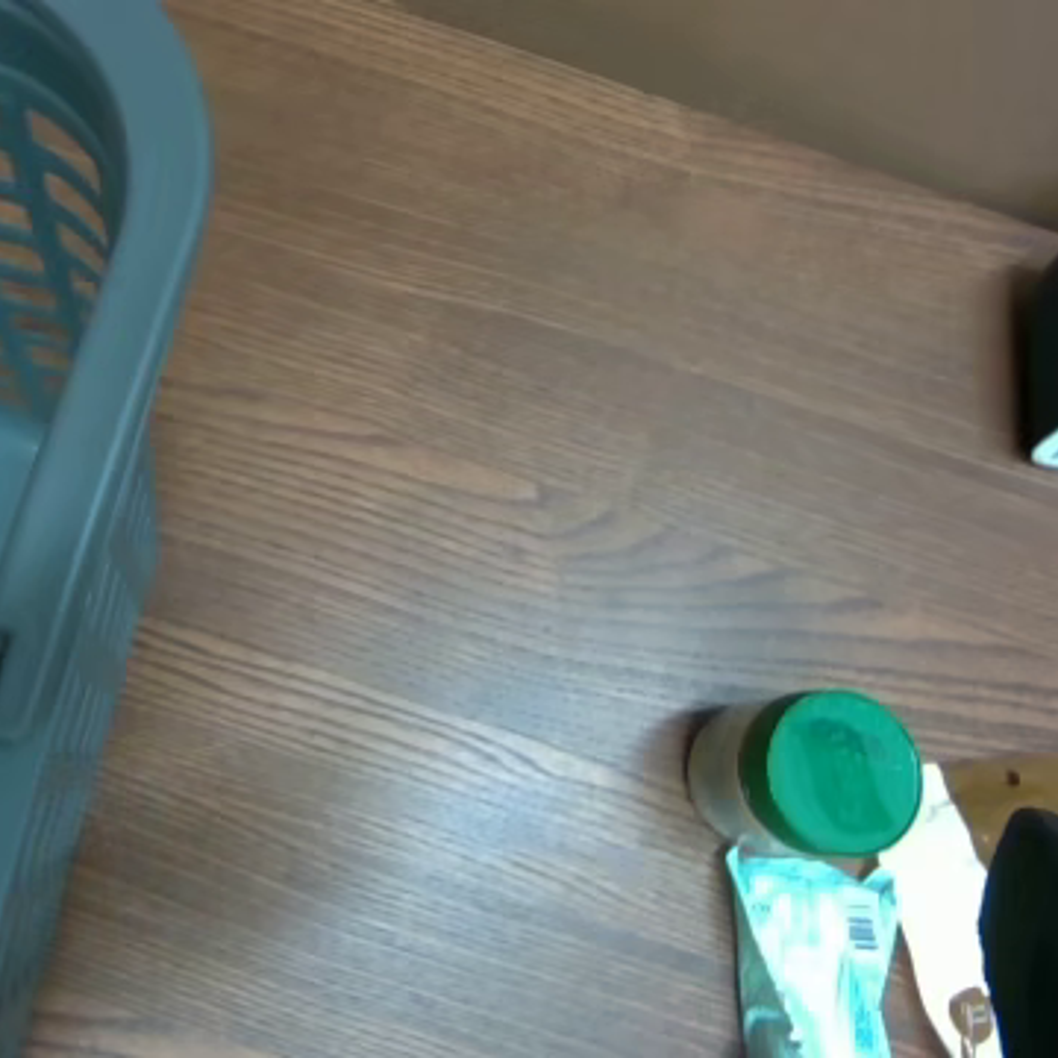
**What's the span of the jar along its longest direction?**
Approximately 9.7 centimetres

**Give me the direct distance from the jar at (803, 762) to the pale green pouch at (815, 915).**
Approximately 9.4 centimetres

**What width must the gripper clear to close on the jar?**
Approximately 6.1 centimetres

